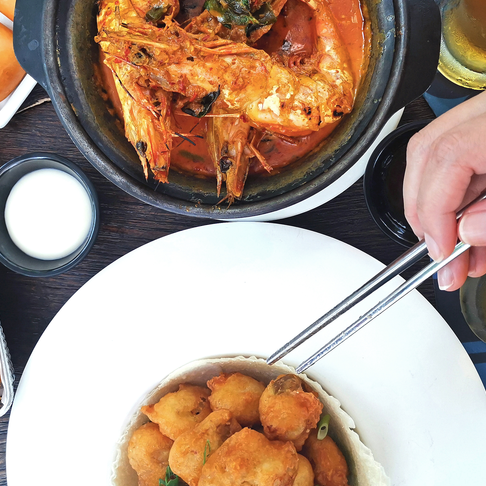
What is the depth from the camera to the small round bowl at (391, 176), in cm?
39.3
